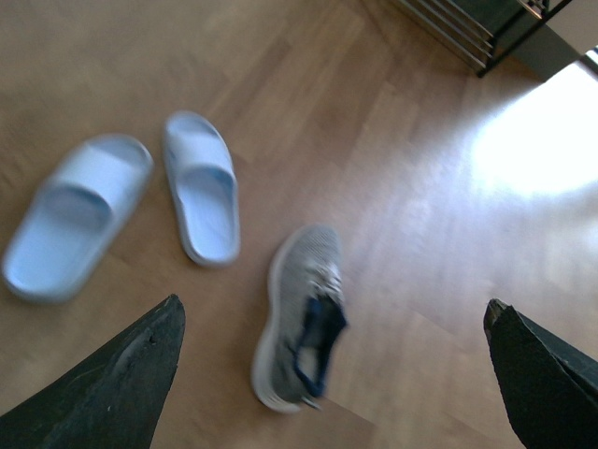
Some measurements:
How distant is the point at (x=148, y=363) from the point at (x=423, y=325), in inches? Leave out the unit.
24.1
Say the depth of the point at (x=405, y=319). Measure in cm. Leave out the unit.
61.5
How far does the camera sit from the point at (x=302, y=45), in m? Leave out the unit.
0.747
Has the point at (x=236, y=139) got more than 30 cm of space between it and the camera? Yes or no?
Yes.
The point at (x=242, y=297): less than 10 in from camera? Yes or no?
No.
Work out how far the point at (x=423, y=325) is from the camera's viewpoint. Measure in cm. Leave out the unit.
62.4
